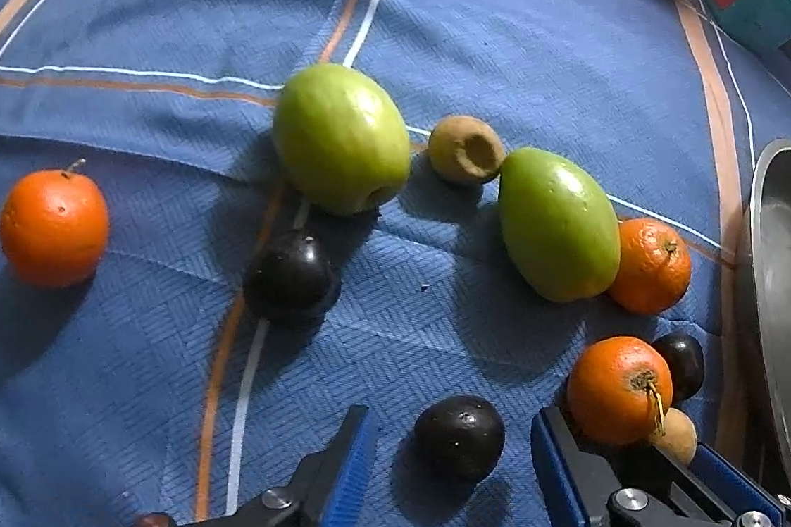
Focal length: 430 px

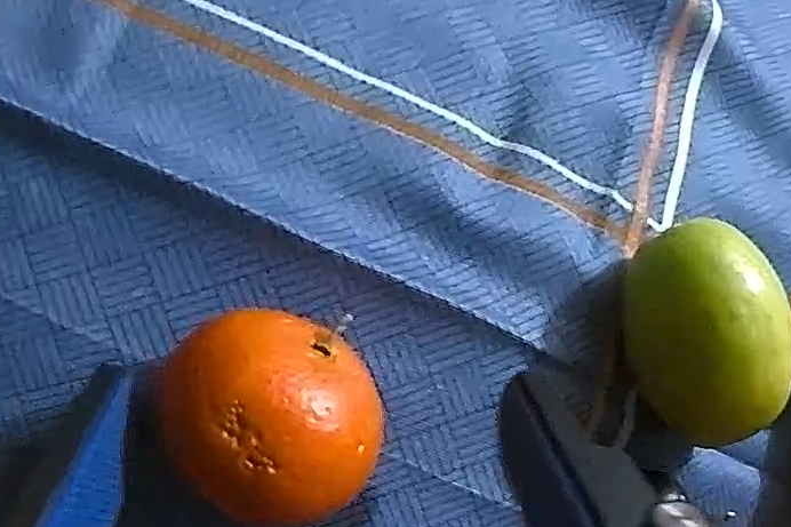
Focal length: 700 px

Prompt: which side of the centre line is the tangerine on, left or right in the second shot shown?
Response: left

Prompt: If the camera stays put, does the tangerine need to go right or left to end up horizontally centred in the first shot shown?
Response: left

